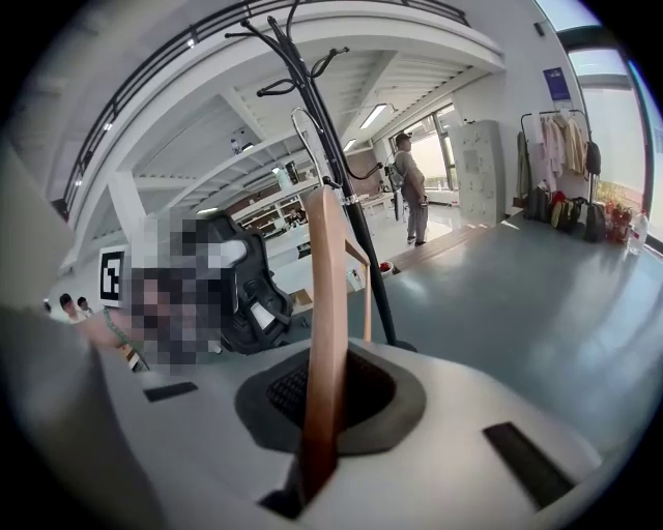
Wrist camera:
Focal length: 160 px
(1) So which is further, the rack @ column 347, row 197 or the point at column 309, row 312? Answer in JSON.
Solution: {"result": "point at column 309, row 312"}
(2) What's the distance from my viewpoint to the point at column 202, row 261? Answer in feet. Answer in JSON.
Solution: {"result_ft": 0.5}
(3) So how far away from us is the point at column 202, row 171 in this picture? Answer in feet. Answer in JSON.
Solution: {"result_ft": 8.8}
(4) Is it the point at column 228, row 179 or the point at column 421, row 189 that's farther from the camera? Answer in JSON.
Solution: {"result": "point at column 421, row 189"}
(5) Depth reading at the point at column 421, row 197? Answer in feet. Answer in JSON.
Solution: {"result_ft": 6.7}
